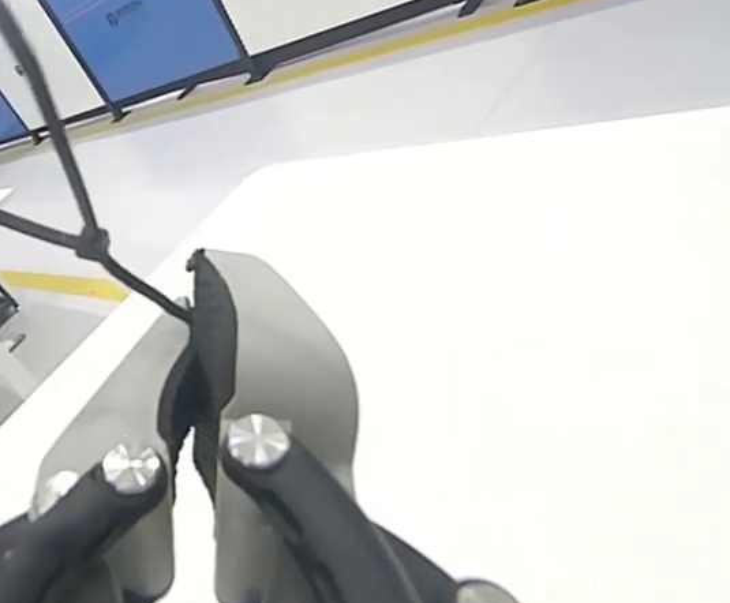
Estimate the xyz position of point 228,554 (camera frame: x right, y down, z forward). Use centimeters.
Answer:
(-2.0, 3.8, 9.0)

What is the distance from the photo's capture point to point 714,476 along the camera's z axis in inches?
10.90

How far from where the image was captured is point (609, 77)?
1805 mm

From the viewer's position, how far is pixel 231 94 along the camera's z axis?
2.90m

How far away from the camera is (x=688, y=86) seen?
1.66 m

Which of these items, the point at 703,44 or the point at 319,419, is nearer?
the point at 319,419

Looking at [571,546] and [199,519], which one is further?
[199,519]

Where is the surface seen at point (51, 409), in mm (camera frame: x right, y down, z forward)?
(-268, 95, 485)

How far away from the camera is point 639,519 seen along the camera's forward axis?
273 millimetres

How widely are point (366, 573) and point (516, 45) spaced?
7.316ft

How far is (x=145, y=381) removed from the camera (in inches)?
4.02

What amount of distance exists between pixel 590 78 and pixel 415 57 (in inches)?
27.45

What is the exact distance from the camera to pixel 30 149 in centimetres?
392.7

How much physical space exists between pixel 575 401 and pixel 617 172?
0.18m

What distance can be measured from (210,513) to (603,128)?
0.37m

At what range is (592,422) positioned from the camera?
0.31 meters

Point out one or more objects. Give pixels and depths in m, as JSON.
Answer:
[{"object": "table", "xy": [689, 439], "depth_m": 0.291}]

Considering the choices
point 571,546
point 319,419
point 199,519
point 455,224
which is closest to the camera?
point 319,419
